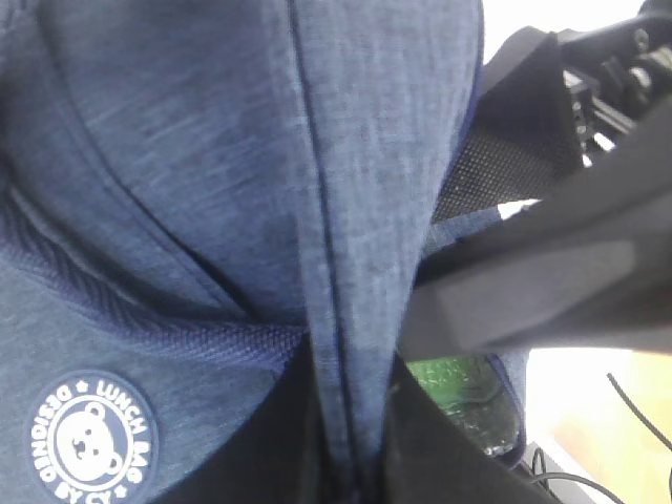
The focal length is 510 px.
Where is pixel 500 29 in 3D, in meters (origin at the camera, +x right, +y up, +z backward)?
(0.108, 0.135, -0.343)

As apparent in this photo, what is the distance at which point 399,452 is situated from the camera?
0.074 meters

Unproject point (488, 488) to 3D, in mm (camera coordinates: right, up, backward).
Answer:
(19, -31, -64)

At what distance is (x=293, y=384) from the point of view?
0.093 metres

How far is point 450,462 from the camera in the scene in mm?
71

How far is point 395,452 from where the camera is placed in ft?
0.246

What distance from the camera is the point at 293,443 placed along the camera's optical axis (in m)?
0.075

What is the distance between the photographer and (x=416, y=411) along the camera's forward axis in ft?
0.280

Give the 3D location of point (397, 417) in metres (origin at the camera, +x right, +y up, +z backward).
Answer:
(0.010, -0.029, -0.083)

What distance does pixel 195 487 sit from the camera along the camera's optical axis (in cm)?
6.3

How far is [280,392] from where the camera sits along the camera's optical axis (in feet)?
0.296

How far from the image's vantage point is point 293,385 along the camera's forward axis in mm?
93
